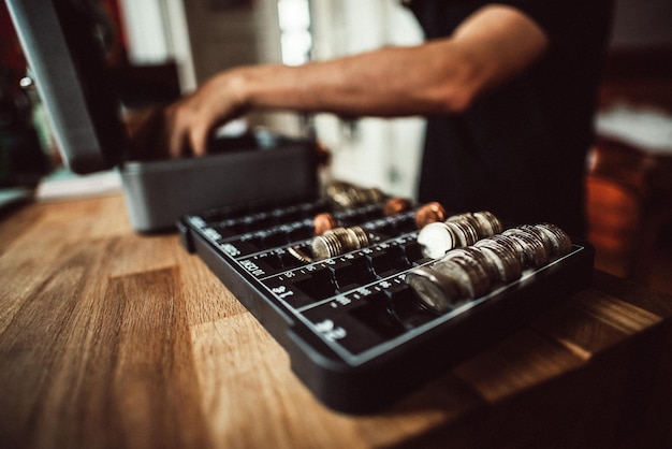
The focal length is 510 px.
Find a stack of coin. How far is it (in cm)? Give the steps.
Pixel: (485, 263)
Edges: (414, 289), (567, 235)
Apparent span = sqrt((567 - 414)^2 + (289 - 235)^2) = 162 px
Physical span: about 9.1 cm
Distance from the camera = focal length * physical span / apparent span = 510 * 9.1 / 162 = 28.6 cm
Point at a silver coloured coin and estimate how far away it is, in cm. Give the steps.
Pixel: (436, 240)
Edges: (422, 248), (451, 230)
Apparent span = sqrt((451 - 422)^2 + (248 - 230)^2) = 34 px
Physical span: about 2.3 cm
Distance from the camera = focal length * physical span / apparent span = 510 * 2.3 / 34 = 34.5 cm
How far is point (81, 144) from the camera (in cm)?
47.6
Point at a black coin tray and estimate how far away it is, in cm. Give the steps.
Pixel: (362, 299)
Edges: (185, 244), (574, 292)
Apparent span = sqrt((574 - 185)^2 + (292 - 244)^2) = 392 px
Physical span: about 22.1 cm
Distance from the camera = focal length * physical span / apparent span = 510 * 22.1 / 392 = 28.8 cm
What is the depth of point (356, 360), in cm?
23.2
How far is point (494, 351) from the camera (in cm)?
27.6
